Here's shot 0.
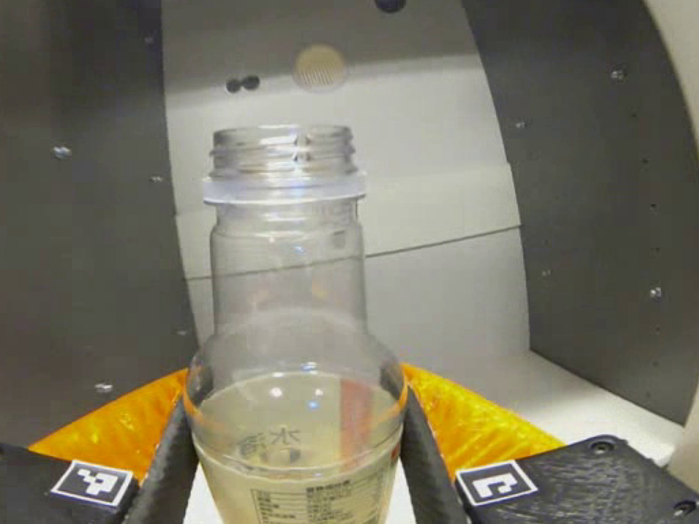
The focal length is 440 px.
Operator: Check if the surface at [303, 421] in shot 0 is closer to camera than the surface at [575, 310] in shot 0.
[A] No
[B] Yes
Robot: [B]
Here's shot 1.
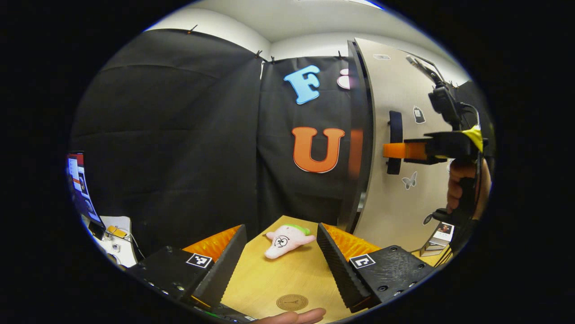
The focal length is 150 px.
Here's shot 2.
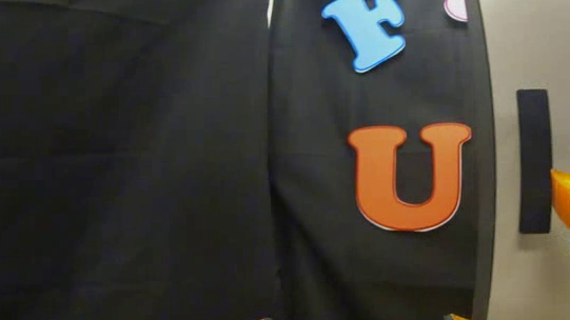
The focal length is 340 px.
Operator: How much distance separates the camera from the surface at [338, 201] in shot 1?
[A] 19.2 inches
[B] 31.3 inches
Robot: [B]
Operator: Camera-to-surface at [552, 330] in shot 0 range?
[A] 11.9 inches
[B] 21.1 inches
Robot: [A]
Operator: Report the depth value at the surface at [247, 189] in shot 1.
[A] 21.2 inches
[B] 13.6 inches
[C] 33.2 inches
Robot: [C]
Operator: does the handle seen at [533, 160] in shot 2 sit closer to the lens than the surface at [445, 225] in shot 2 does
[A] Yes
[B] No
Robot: [A]
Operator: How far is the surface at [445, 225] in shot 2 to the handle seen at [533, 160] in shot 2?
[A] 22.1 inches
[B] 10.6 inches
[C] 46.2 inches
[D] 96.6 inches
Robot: [A]
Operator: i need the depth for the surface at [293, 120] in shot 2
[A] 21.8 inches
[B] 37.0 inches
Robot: [B]
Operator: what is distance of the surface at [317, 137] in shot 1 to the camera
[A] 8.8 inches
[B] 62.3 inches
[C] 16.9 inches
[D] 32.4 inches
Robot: [D]
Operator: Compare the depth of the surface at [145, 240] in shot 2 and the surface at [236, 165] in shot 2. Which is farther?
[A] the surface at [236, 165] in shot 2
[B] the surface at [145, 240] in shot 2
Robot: [A]
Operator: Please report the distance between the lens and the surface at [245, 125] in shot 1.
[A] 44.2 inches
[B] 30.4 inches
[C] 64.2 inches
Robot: [B]
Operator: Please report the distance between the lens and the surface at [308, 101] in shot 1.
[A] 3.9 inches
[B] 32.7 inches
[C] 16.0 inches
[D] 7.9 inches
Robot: [B]
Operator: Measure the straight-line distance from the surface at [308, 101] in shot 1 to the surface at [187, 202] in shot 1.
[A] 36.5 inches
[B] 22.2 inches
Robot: [A]
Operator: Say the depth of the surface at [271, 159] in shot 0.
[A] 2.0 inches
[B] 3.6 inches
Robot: [B]
